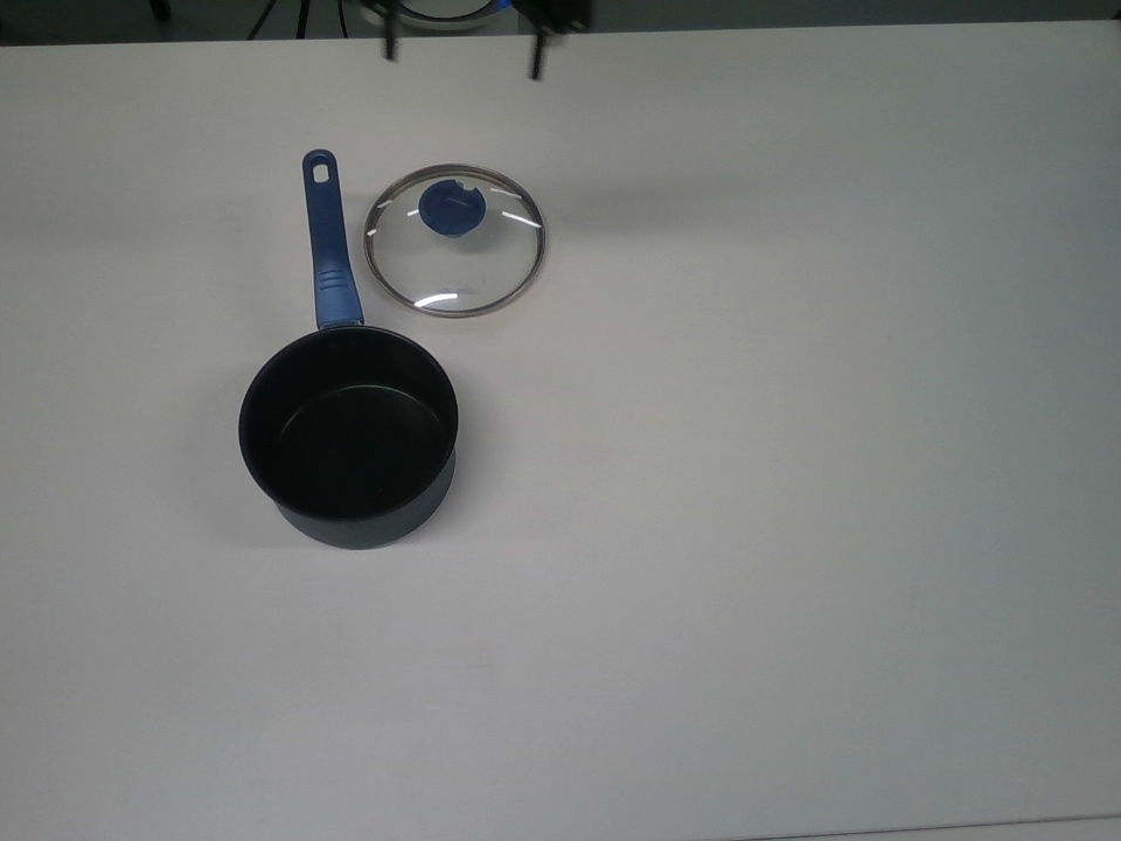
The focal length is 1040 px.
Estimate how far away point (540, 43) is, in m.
0.637
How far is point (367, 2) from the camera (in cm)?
62.4
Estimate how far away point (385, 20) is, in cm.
62.9
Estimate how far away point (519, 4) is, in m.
0.604
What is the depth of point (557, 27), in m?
0.629
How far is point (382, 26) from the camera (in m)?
0.640
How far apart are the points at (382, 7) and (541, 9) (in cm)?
9.5
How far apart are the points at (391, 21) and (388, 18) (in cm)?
0.8
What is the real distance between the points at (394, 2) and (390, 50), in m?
0.039
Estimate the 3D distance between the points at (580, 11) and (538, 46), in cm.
3.8
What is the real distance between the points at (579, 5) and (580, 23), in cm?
1.3
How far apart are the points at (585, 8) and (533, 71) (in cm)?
6.0
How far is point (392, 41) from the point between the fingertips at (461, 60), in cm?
4.6
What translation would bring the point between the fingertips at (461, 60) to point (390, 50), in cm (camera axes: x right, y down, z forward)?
-4.3, 0.0, -1.6
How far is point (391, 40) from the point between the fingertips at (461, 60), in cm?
4.7
